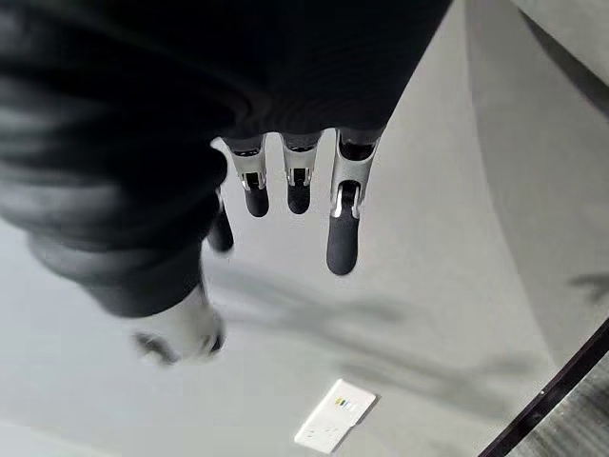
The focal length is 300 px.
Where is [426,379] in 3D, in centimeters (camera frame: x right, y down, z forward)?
(24.2, 24.1, 53.4)

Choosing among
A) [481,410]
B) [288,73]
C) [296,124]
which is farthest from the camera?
[481,410]

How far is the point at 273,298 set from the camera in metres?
0.452

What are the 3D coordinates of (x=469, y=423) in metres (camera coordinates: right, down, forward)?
(0.352, 0.354, 0.591)

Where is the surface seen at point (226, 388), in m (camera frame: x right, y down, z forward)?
(-0.106, 0.245, 0.505)

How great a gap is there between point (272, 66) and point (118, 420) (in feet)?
2.071

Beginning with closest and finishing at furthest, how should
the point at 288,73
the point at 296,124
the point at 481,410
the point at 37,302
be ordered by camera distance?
the point at 288,73, the point at 296,124, the point at 37,302, the point at 481,410

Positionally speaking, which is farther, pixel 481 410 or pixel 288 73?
pixel 481 410

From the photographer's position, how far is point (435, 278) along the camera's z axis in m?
0.467

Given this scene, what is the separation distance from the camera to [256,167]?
171 mm

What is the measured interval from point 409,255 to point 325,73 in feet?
1.372

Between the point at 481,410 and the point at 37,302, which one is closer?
the point at 37,302

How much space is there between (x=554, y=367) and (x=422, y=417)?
10.05 inches

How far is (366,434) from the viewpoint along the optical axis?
580 millimetres

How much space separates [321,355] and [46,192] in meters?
0.499

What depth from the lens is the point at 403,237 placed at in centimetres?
44.2

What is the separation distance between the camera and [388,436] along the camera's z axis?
0.588m

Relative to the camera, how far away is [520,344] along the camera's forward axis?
52.1cm

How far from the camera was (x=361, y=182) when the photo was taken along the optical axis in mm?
179

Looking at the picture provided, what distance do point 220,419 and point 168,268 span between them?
0.553m

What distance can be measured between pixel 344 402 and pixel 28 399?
0.521 m

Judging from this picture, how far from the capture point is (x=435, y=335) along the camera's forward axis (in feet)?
1.645

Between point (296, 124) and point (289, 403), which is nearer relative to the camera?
point (296, 124)
